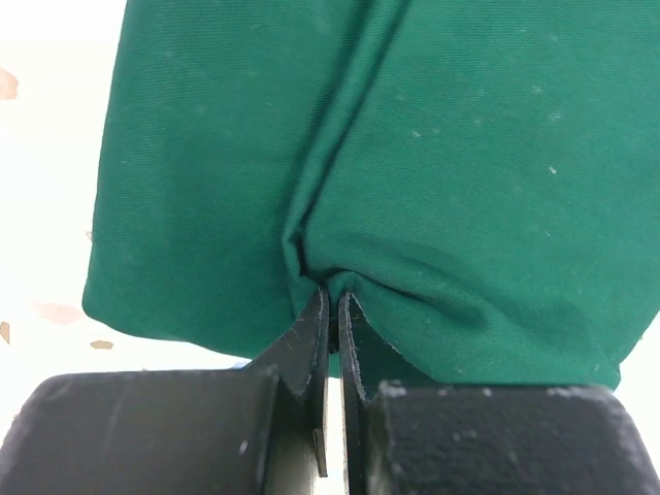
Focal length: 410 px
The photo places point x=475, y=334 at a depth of 163 mm.
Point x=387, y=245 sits 146 mm from the camera.
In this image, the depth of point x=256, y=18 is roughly 115 mm.
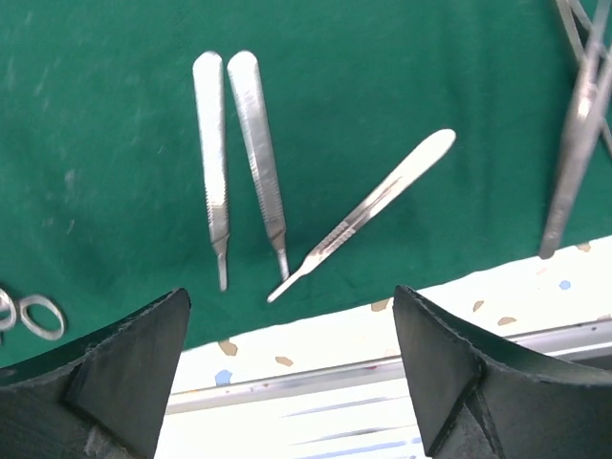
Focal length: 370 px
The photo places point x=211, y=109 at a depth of 182 mm.
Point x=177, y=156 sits 190 mm from the camera.
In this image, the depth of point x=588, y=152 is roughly 186 mm.
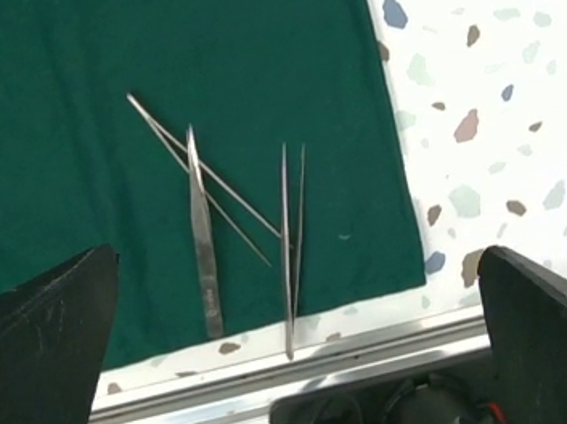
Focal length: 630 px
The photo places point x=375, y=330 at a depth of 406 mm.
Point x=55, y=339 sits 114 mm from the camera.
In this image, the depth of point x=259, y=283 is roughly 392 mm.
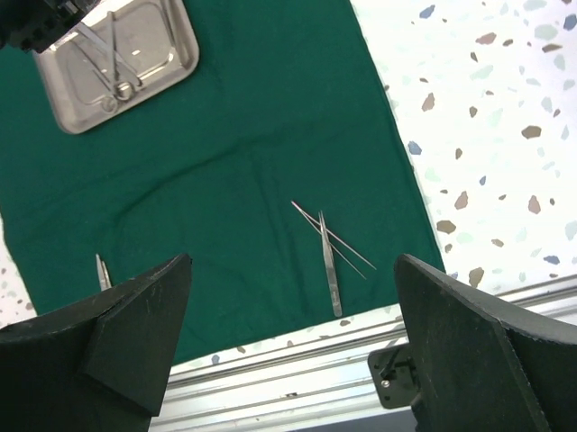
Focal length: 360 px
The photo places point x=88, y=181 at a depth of 519 mm.
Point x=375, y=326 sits 433 mm from the camera.
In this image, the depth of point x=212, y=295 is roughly 480 mm.
